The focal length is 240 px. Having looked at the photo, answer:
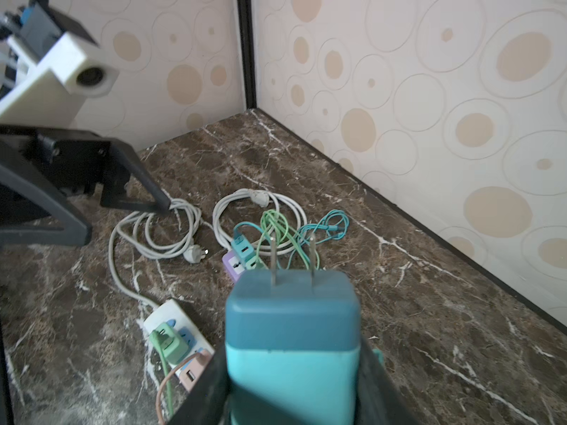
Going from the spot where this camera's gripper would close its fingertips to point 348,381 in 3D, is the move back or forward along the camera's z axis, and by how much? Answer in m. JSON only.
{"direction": "back", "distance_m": 0.023}

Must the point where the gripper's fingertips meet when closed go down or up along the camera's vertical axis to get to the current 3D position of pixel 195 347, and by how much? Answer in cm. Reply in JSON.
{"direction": "down", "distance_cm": 13.5}

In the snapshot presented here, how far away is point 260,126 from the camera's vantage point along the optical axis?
0.768m

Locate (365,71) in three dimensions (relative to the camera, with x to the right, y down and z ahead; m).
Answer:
(0.182, -0.291, 0.516)

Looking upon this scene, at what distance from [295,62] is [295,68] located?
0.012m

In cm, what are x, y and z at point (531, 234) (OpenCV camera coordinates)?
(45.2, 3.7, 41.4)

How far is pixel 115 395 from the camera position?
34.2 cm

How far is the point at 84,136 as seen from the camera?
0.222 m

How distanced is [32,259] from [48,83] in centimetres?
45.3

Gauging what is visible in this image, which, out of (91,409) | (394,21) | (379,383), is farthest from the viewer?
(394,21)

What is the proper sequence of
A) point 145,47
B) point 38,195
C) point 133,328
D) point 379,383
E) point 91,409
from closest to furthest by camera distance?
1. point 379,383
2. point 38,195
3. point 91,409
4. point 133,328
5. point 145,47

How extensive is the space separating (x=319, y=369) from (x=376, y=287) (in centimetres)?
41.9

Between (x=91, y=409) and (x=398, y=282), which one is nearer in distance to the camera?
(x=91, y=409)

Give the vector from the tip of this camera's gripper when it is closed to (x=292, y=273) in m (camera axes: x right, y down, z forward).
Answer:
(0.001, -0.029, -0.008)

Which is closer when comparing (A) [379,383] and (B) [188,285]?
(A) [379,383]

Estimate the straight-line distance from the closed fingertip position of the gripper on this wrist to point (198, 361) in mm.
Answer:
302

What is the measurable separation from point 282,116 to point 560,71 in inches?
24.76

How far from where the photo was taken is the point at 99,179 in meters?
0.255

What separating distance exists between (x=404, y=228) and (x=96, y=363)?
0.604m

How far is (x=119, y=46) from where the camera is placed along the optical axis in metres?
0.571

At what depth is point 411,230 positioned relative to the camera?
53.1 centimetres

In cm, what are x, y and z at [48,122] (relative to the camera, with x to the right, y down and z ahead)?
(-19.3, -7.0, 20.4)

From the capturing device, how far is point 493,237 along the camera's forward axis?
464mm

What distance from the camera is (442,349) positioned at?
0.382 meters

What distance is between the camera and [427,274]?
0.466 meters

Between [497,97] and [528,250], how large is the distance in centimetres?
27.2
